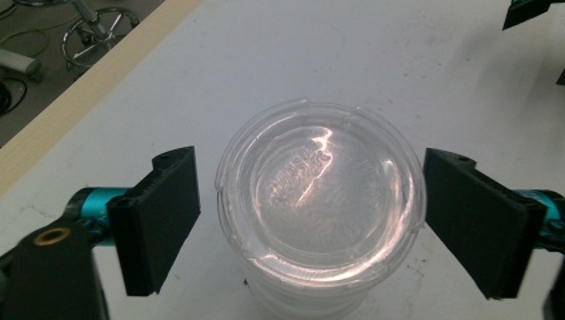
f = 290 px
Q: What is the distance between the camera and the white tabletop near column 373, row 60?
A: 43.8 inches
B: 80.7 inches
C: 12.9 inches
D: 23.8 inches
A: C
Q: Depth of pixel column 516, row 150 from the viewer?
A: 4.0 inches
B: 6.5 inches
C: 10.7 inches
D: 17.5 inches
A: C
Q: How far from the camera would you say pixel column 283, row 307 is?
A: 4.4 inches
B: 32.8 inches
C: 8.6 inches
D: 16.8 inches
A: C
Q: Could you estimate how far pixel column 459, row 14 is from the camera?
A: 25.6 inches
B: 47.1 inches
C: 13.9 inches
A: C
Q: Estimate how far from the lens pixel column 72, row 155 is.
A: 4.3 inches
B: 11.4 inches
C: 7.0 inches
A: B
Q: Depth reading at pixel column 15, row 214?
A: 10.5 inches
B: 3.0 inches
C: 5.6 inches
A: A
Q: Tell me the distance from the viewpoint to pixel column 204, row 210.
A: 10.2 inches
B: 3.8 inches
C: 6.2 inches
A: A
